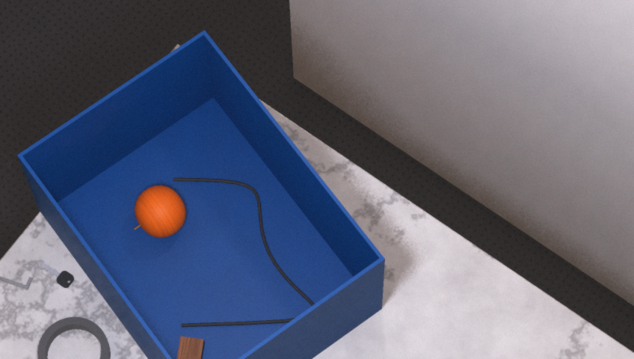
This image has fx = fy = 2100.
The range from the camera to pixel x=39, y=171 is 2.82 m.
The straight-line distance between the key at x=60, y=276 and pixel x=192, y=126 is 0.29 m.
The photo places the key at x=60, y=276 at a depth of 2.91 m.
